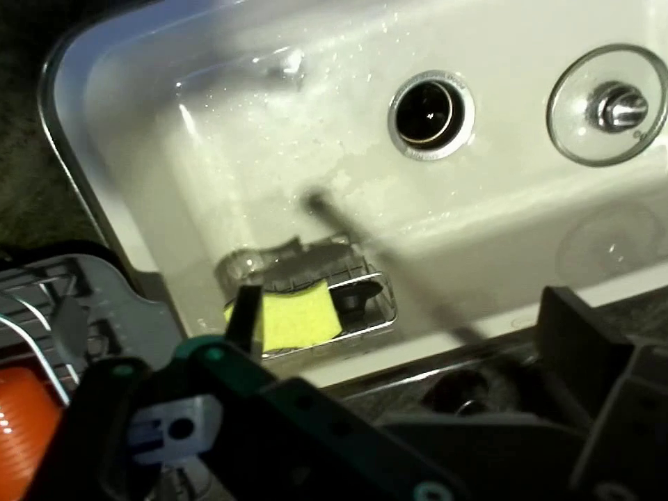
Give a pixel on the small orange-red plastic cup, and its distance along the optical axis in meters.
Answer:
[8, 425], 0.377 meters

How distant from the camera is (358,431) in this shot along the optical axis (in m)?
0.085

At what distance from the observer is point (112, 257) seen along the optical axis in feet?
1.448

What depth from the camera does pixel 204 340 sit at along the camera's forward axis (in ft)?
0.387

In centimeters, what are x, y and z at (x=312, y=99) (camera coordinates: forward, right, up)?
(63.0, -2.8, 18.7)

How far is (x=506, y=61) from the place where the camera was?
644 millimetres

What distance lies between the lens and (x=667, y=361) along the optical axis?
0.118 m

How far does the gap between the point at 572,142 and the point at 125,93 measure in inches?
21.56

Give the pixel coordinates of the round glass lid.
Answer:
[615, 107]

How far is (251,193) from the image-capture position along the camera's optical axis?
0.661m

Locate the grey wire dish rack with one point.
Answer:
(142, 327)

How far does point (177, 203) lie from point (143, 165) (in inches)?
3.19

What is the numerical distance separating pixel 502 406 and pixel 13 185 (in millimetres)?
529

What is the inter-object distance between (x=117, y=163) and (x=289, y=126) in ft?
0.774

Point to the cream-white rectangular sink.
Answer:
(298, 153)

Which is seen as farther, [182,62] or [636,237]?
[636,237]

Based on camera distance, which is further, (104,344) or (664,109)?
(664,109)

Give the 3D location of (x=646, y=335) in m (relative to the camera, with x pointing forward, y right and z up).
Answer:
(0.556, 0.326, -0.089)

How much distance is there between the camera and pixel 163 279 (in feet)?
1.646

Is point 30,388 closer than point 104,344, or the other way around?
point 30,388

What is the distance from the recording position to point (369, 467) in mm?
74
